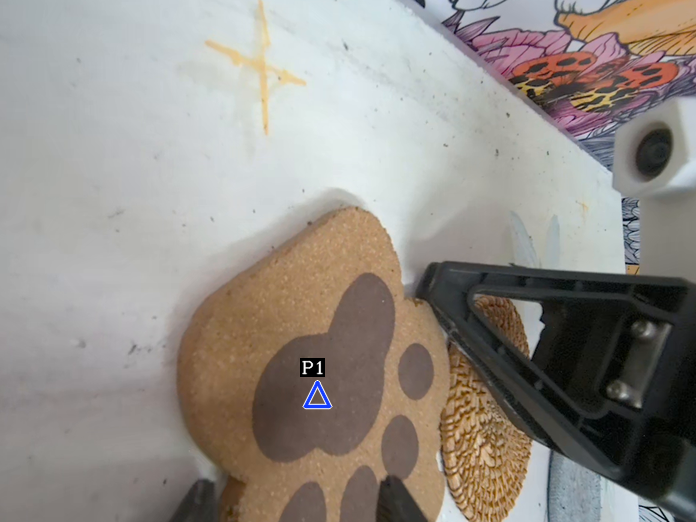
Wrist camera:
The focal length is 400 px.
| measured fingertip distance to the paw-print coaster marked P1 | 3.0 cm |
